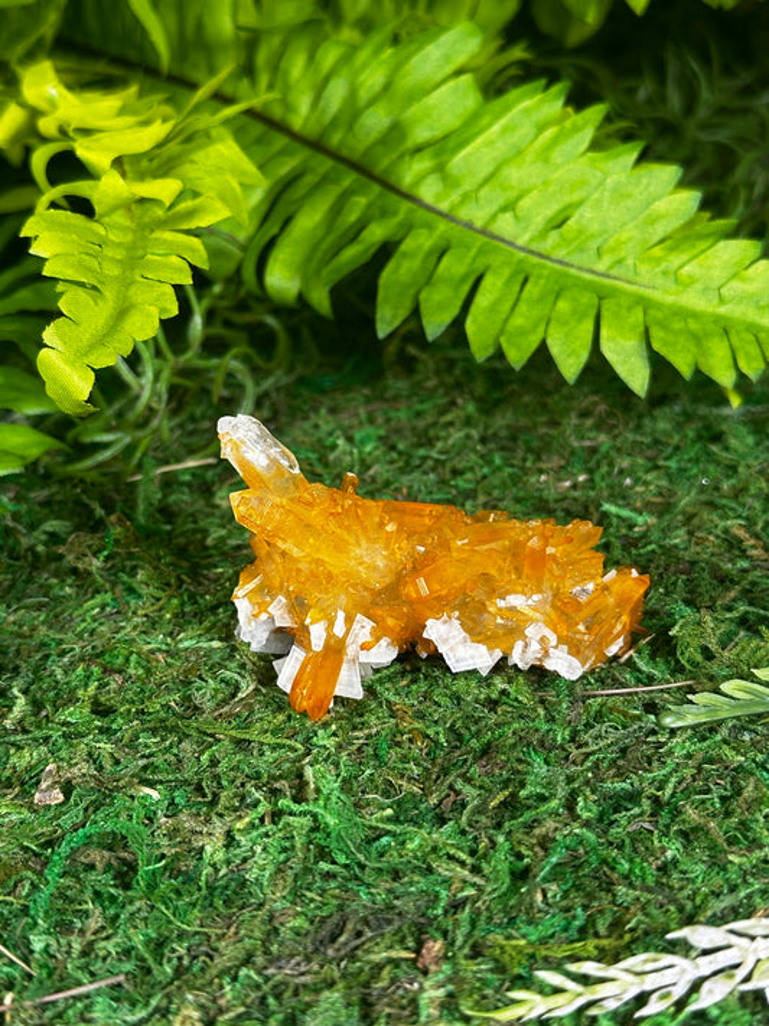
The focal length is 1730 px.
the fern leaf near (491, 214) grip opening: 0.057m
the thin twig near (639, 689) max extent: 0.020m
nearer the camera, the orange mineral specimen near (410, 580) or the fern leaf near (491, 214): The orange mineral specimen
